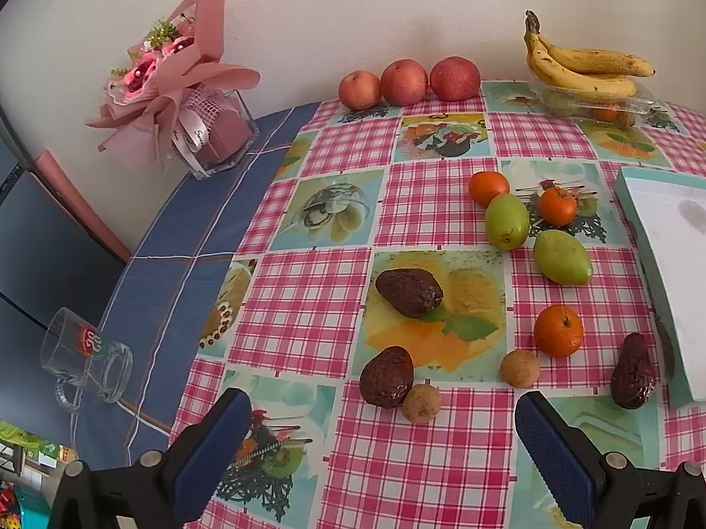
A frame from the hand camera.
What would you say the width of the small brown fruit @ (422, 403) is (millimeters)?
23
